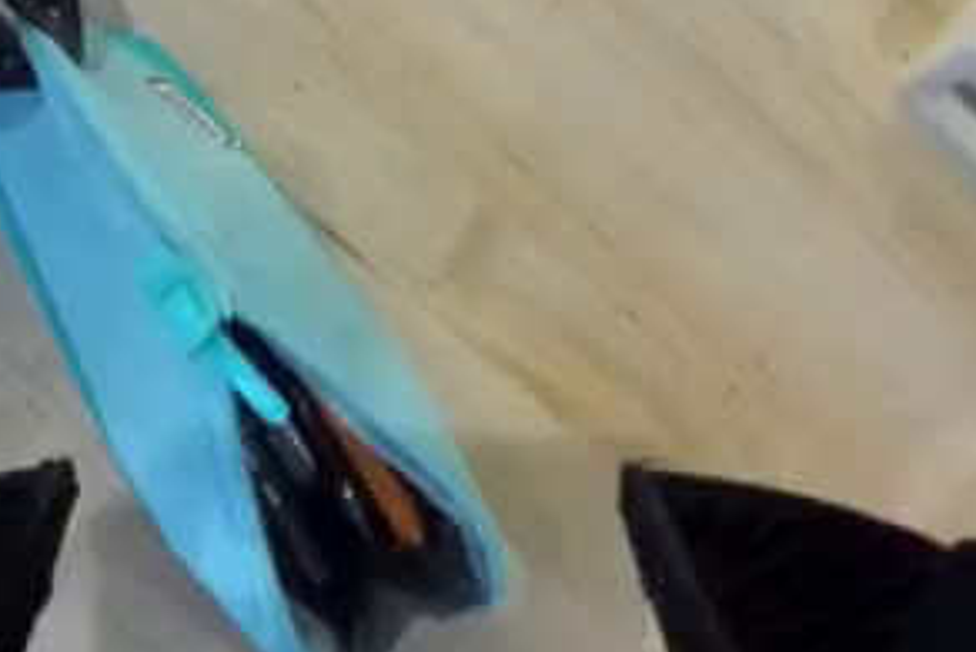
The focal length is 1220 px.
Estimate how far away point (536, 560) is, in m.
0.441
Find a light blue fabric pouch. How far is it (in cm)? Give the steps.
Location: (168, 249)
Edge pixels: (37, 76), (406, 629)
Size in pixels = √((406 - 37)² + (629 - 76)²) = 665 px
Real size ≈ 20.3 cm
Distance = focal length × real size / size in pixels = 1220 × 20.3 / 665 = 37.2 cm
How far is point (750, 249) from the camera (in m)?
0.457
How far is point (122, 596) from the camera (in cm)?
42.4
